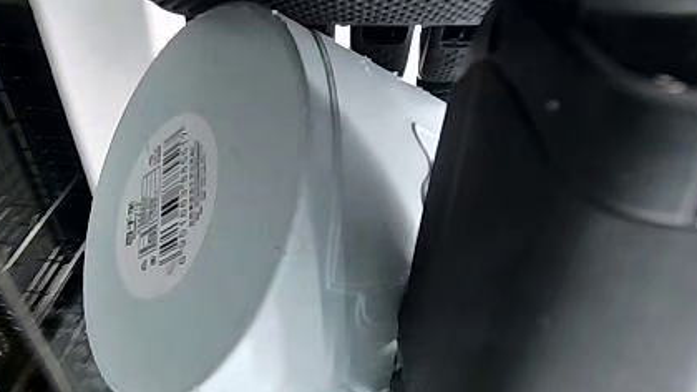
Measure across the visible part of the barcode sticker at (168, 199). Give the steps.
True size ~ 3.1 cm
Endpoints: (146, 295), (189, 114)
Size in the image = sqrt((189 - 146)**2 + (295 - 114)**2) = 186 px
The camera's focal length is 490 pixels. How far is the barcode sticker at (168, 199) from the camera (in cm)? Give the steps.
Depth = focal length * true size / size in the image = 490 * 3.1 / 186 = 8.2 cm
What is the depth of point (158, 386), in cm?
7.3
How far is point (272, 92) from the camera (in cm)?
7.2
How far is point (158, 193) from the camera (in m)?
0.086
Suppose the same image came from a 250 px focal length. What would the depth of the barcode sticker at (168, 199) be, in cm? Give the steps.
Depth = focal length * true size / size in the image = 250 * 3.1 / 186 = 4.2 cm
